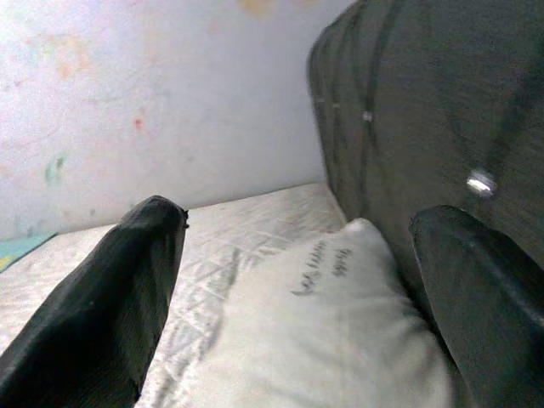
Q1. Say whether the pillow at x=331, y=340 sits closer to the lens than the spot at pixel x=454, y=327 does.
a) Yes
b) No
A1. b

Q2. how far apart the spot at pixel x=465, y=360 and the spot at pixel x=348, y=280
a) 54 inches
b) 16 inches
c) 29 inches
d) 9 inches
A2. b

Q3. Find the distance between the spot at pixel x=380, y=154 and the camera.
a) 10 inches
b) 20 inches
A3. b

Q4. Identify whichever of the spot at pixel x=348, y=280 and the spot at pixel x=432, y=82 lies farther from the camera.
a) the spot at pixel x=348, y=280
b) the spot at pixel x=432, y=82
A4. a

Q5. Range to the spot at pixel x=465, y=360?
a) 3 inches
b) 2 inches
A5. a

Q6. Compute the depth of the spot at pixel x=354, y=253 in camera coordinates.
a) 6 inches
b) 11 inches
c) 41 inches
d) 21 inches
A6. d

